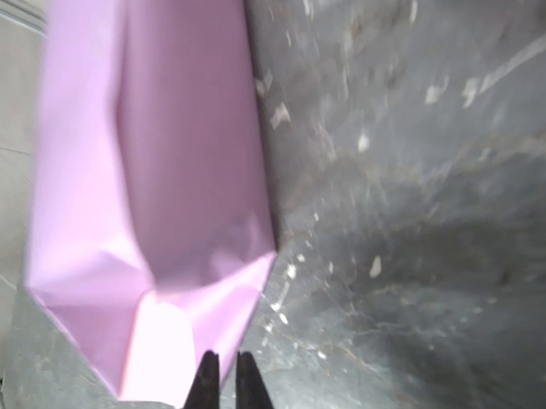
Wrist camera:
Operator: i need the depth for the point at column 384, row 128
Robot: Roughly 12.1 cm from the viewpoint.
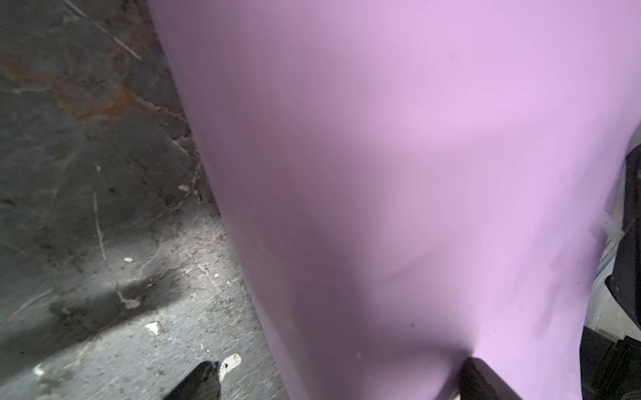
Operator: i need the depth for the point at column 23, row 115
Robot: Roughly 8.1 cm from the viewpoint.
